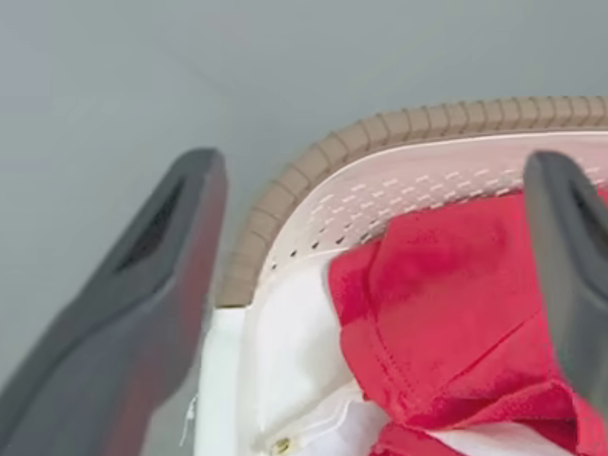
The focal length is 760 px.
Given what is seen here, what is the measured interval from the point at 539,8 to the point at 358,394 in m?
0.249

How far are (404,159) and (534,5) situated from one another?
224 millimetres

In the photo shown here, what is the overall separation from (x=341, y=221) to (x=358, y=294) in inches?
1.57

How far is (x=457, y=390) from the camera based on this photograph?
0.287m

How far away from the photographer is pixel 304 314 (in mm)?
315

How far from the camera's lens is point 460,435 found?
0.896 feet

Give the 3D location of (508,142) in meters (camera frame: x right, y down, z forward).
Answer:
(0.070, -0.029, 0.254)

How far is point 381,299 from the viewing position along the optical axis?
0.303m

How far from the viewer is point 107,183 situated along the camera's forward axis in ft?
1.151

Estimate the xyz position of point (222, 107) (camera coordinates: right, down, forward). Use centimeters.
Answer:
(-3.9, -5.9, 36.8)

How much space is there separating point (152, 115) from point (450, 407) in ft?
0.618

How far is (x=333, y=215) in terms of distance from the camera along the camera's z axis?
0.277 metres

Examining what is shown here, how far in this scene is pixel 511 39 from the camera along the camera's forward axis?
412mm

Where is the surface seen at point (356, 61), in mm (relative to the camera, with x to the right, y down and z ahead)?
(28, -87, 388)

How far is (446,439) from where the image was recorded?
0.899 feet

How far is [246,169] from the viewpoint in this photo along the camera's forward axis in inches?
14.34
